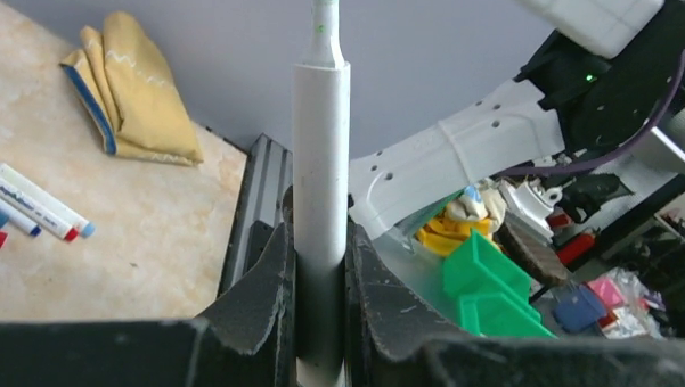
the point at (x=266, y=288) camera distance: 9.5 centimetres.
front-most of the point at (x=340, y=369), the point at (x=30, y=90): The point at (x=340, y=369).
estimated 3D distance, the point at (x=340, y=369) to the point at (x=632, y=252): 541.8 centimetres.
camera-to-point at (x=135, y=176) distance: 51.9 centimetres.
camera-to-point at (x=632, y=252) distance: 477.3 centimetres.
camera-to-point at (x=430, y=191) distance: 44.3 centimetres.
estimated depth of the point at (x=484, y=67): 73.4 centimetres.
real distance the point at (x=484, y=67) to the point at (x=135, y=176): 51.4 centimetres.
